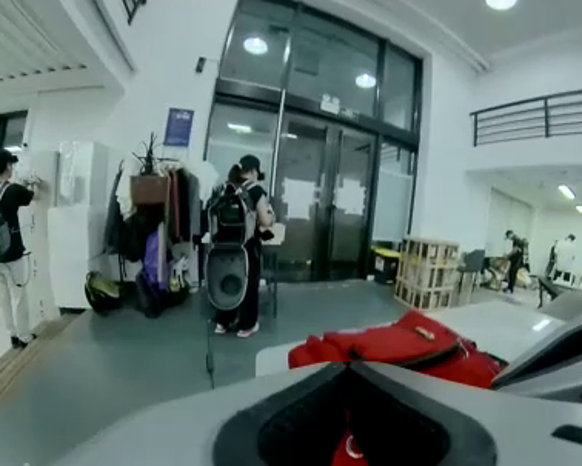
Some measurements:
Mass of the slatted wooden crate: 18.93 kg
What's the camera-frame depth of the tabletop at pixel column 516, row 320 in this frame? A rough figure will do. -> 58 centimeters
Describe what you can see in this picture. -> A dark gripper is over a pale table with a red fabric item on it, in a tall white room with dark-framed glass doors, clothes on a rack, a wooden crate and several people, some of them wearing backpacks.
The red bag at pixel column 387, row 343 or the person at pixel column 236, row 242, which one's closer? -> the red bag
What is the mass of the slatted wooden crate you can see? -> The slatted wooden crate has a mass of 18.93 kg.
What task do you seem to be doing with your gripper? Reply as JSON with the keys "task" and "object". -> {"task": "handling or reaching for an item on a table", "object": "red fabric item that looks like a bag"}
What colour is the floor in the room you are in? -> Grey-green
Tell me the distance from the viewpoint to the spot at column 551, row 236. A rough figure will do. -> 384 centimeters
